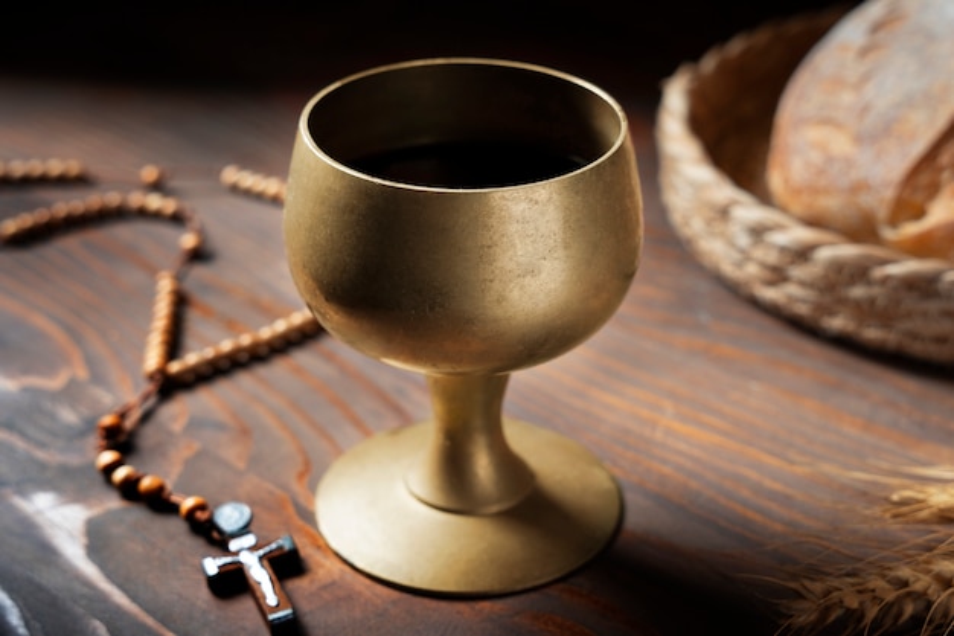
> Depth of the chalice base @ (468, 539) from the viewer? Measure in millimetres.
Around 466mm.
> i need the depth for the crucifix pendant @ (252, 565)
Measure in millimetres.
Around 455mm.
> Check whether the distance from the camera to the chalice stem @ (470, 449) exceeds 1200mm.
No.
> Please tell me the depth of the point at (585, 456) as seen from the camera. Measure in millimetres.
Around 501mm.
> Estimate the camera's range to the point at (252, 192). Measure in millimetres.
Around 647mm.
